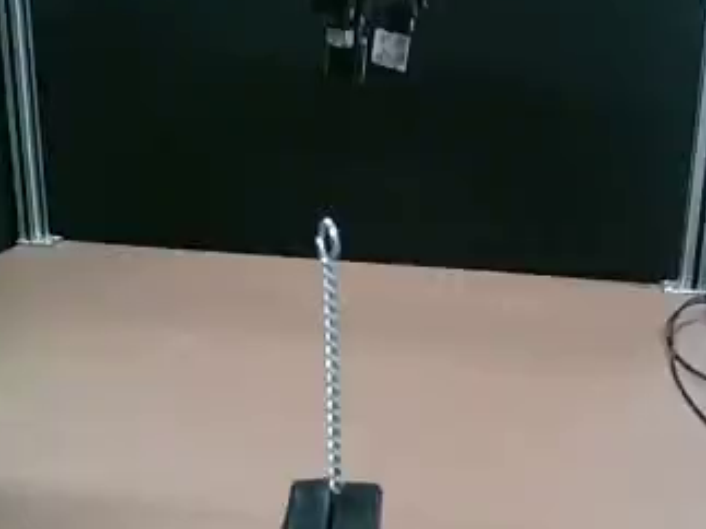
What distance separates the spot at pixel <381, 309> from the spot at pixel <453, 269>? [centimeters] Just the number. Answer: 21
Guess how far the spot at pixel <38, 22> is from the lens. [centimeters] Just the number. Answer: 141
Give an estimate of the distance between the spot at pixel <108, 18> and the spot at pixel <702, 88>. [centimeters] Just the number. Answer: 95
